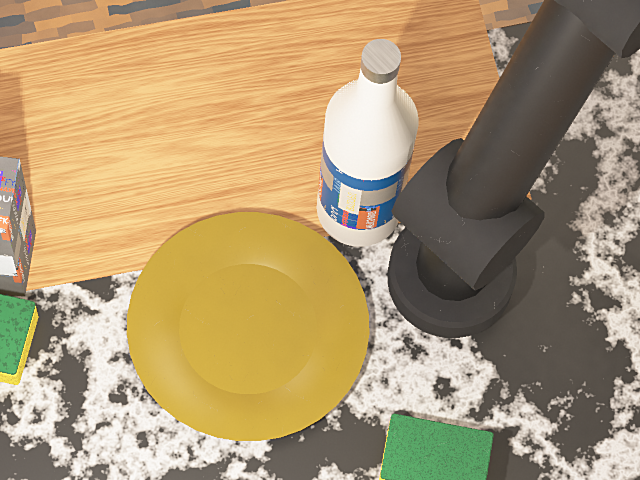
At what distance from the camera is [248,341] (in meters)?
1.822

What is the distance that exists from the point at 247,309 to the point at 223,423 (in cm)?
10.8

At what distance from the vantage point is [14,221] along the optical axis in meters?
1.719

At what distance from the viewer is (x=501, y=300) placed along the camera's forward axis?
181.2cm

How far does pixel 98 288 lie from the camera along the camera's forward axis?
183.9cm

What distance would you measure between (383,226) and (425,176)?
6.29 inches

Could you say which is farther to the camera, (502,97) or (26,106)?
(26,106)

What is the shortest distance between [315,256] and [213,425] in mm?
179

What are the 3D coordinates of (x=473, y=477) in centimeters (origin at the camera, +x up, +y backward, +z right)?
(-19.9, -175.6, 12.9)

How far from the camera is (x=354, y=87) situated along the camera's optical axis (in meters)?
1.662

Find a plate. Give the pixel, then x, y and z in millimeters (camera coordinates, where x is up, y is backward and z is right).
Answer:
[248, 326], at (-75, -1827, -62)

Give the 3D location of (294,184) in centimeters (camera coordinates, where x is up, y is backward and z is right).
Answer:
(5.0, -188.2, -2.3)

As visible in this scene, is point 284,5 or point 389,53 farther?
point 284,5

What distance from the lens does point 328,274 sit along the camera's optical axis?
1839mm

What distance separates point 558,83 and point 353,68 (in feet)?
1.357

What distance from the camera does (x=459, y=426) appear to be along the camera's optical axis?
5.815ft

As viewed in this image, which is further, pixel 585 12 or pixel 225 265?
pixel 225 265

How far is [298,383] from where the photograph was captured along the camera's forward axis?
1.806 metres
